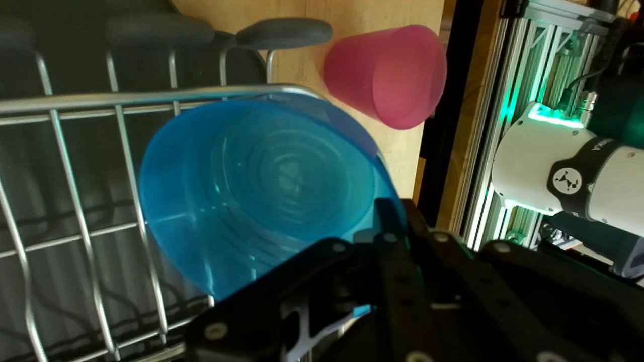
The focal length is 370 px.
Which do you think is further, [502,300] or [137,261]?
[137,261]

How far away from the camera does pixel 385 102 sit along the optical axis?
281 millimetres

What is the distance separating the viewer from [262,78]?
0.966 feet

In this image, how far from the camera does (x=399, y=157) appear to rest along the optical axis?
0.417 m

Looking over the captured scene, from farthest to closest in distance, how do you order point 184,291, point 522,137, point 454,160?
point 454,160
point 522,137
point 184,291

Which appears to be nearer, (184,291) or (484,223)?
(184,291)

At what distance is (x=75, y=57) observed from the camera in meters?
0.223

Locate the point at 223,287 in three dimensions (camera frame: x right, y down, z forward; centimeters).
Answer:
(-5.5, 5.7, 19.9)

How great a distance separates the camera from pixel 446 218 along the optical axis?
66.2 centimetres

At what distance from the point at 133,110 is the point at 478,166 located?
526 mm

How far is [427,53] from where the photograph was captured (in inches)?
11.20

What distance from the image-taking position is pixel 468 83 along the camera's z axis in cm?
59.8

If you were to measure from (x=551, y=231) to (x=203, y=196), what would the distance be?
2.663 feet

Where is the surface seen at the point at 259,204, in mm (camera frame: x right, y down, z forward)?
(-37, 12, 207)

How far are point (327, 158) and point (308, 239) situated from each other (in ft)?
0.171

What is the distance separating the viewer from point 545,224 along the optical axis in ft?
2.533

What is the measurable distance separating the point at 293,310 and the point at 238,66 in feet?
0.740

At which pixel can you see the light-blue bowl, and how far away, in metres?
(282, 170), 0.195 metres
